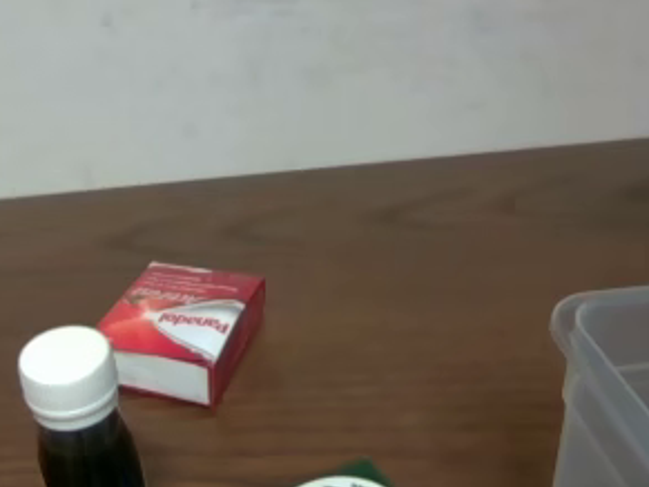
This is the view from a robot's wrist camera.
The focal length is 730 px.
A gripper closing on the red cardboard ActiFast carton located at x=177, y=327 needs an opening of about 7.4 cm.
